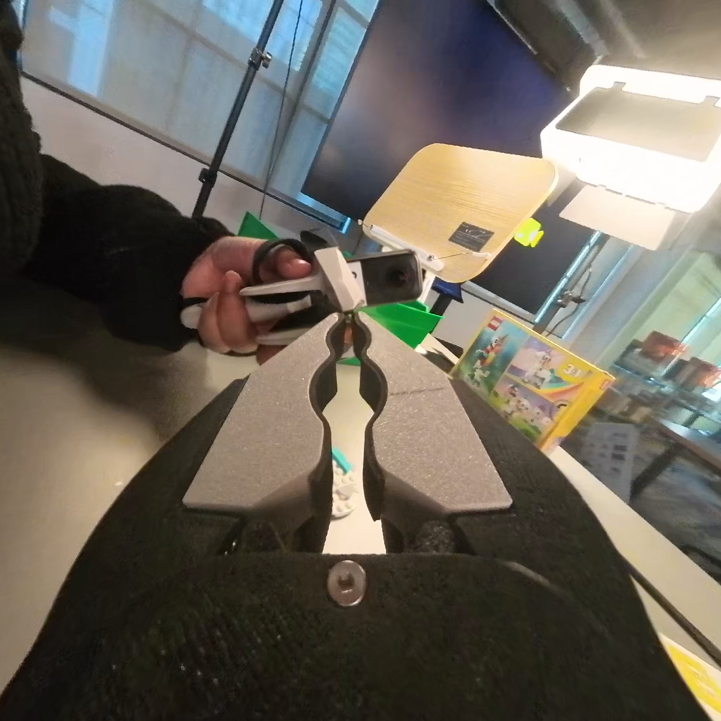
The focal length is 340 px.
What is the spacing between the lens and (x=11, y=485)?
0.150 metres

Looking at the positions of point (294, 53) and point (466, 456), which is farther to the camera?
point (294, 53)

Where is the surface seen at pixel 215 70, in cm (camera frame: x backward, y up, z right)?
(-222.0, 199.1, -99.6)

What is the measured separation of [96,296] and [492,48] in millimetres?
1864

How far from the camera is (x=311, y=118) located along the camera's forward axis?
2546 millimetres

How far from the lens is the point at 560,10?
2269 millimetres

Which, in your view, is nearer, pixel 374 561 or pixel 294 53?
pixel 374 561

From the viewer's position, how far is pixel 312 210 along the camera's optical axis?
9.447 ft

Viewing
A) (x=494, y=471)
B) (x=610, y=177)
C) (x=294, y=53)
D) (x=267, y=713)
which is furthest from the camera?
(x=294, y=53)

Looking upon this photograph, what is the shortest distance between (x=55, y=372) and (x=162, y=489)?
0.706ft

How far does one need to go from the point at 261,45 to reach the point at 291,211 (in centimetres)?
211.4

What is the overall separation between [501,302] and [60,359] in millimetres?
4269

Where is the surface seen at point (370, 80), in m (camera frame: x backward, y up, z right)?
(-1.320, 1.121, 0.037)

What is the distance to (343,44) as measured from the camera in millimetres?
2386

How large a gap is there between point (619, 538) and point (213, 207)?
2.941 meters

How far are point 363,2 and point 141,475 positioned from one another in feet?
11.140

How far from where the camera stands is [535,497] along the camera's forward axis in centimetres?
6.8

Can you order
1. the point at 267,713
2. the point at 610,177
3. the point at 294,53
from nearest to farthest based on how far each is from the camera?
1. the point at 267,713
2. the point at 610,177
3. the point at 294,53

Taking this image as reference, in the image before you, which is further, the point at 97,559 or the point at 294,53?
the point at 294,53

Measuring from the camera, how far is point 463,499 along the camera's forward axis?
6.8 centimetres

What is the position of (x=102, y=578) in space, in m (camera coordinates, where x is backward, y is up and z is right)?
(-0.055, -0.034, -0.041)

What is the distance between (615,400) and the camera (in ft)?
16.552

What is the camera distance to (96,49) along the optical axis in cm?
198.0
